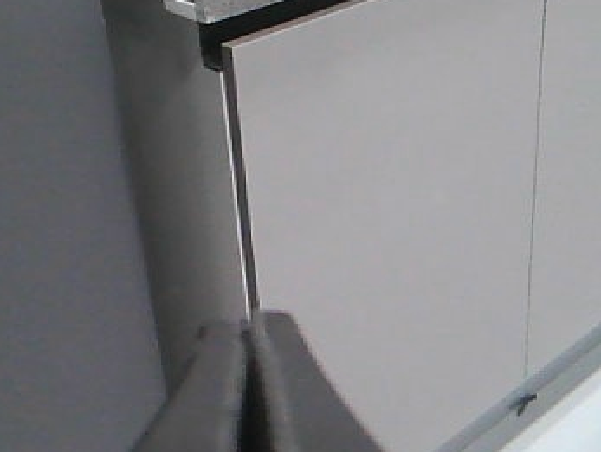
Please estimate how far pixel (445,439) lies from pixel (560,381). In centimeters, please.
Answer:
33.3 cm
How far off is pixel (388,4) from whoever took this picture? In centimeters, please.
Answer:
85.9 cm
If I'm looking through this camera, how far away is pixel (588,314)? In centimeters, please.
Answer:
143.0 cm
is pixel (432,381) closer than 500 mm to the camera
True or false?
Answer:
false
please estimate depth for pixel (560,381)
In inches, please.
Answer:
58.1 in
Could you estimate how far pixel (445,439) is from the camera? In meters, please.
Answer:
1.237 m
